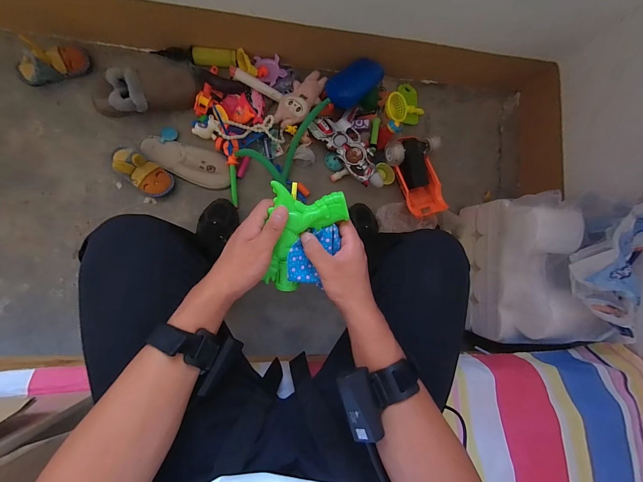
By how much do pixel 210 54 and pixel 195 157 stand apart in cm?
30.3

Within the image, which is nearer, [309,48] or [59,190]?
[59,190]

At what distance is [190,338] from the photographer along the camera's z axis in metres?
0.295

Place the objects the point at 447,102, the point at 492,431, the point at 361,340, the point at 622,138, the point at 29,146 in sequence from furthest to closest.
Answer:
the point at 447,102, the point at 29,146, the point at 622,138, the point at 492,431, the point at 361,340

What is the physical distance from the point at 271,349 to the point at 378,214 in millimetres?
504

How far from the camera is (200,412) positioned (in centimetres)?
33.9

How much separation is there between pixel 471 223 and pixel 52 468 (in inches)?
36.76

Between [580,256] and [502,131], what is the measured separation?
0.581 meters

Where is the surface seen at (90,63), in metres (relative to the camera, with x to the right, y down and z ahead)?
(-0.626, -0.482, 0.780)

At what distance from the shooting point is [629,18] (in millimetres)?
657

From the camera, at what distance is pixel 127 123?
0.794 m

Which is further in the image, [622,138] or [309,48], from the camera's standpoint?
[309,48]

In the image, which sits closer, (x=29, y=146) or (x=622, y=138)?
(x=622, y=138)

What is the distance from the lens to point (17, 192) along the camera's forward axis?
2.435 ft

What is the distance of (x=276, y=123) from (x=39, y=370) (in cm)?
73.2

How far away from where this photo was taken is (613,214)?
0.643 meters

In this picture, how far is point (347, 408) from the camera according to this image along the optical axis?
11.80 inches

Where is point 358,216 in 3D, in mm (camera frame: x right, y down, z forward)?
(105, -69, 824)

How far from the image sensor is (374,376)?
1.064 feet

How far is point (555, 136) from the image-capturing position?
0.849 meters

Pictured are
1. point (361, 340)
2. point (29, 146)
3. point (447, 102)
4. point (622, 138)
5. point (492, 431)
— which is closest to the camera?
point (361, 340)

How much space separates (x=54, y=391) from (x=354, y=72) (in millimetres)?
943

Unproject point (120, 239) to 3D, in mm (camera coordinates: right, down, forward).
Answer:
(-257, -1, 367)
